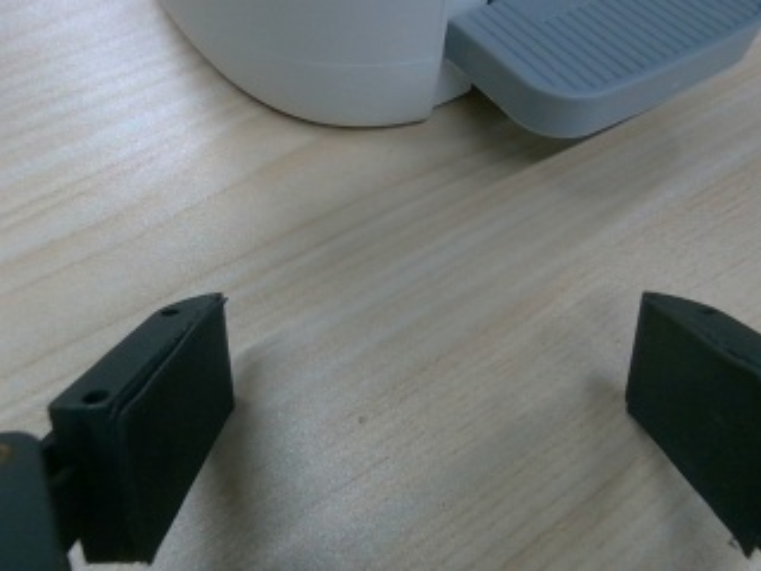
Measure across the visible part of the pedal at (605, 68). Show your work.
Actual span ≈ 6.3 cm
Opposite edges: (460, 68), (726, 68)
Span in pixels = 726 − 460 = 266 px
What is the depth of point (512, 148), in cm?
14.2
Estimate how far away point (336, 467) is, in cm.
9.9
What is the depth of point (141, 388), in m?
0.06
